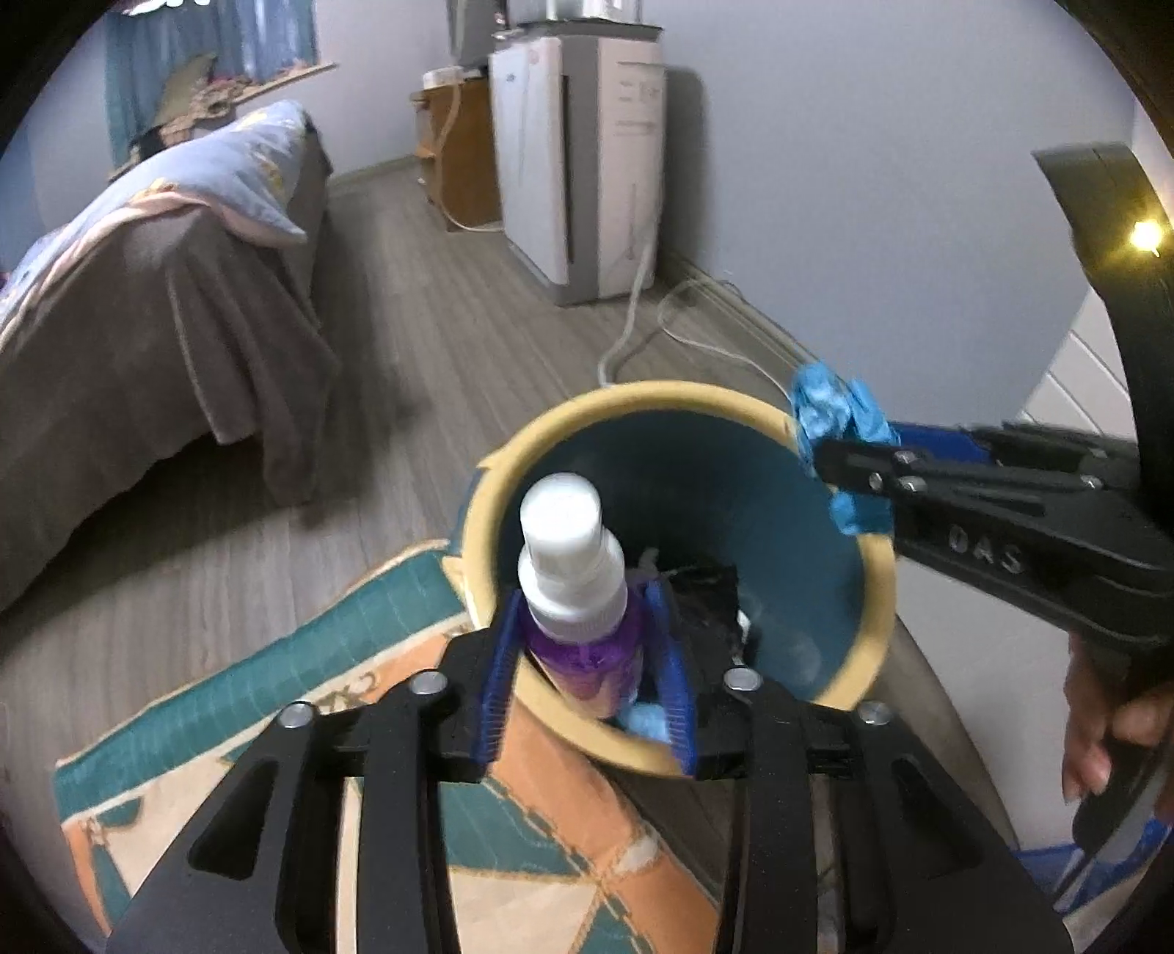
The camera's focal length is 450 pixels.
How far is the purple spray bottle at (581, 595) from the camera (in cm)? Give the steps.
True size: about 2.4 cm
Opposite edges: (526, 601), (629, 591)
Apparent size = sqrt((629 - 526)^2 + (601 - 591)^2) = 103 px
Depth = focal length * true size / apparent size = 450 * 2.4 / 103 = 10.5 cm
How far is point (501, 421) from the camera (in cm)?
68.4
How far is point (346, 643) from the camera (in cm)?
22.4
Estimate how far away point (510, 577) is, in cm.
25.3
